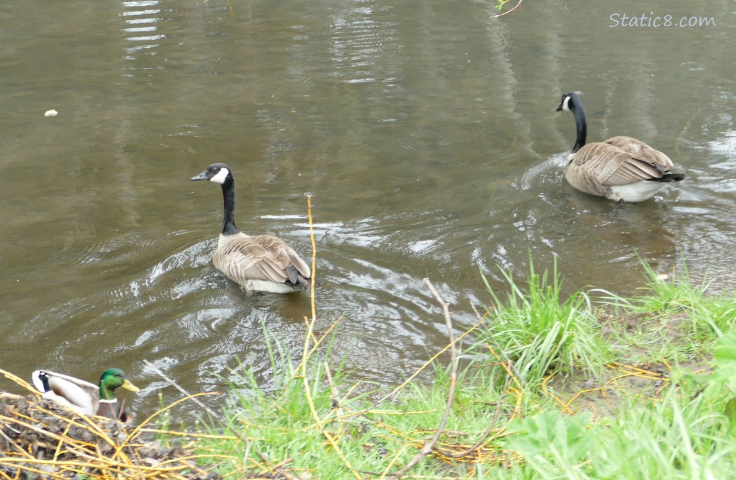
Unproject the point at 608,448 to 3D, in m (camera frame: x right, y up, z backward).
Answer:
(0.89, -0.77, -5.33)

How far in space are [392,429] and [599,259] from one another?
6.42 metres

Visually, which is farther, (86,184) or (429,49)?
(429,49)

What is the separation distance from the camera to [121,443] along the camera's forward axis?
6289 mm

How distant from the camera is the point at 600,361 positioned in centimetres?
875

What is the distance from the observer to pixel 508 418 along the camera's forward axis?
7.76 m

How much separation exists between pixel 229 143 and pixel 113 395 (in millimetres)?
9947

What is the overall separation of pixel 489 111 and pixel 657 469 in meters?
16.2

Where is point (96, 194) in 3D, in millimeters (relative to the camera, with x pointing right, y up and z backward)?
(-3100, 515, -16484)

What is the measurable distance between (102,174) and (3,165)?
4.34 ft

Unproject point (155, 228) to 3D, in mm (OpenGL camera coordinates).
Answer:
(-2204, 116, -15008)

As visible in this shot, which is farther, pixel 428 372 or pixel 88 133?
pixel 88 133

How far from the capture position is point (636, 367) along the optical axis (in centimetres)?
874

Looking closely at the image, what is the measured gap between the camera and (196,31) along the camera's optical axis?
28.7m

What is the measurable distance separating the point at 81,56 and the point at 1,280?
13.4 metres

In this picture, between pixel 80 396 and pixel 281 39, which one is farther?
pixel 281 39

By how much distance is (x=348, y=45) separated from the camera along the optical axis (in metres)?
26.9

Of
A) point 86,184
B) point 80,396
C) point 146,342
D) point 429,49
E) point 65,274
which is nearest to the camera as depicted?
point 80,396

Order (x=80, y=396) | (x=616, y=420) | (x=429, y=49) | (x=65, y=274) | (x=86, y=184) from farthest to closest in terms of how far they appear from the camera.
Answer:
(x=429, y=49) → (x=86, y=184) → (x=65, y=274) → (x=80, y=396) → (x=616, y=420)

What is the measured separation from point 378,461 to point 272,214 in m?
9.22

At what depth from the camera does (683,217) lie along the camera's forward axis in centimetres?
1497

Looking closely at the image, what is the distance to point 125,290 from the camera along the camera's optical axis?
12.8 meters

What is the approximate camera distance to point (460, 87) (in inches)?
904
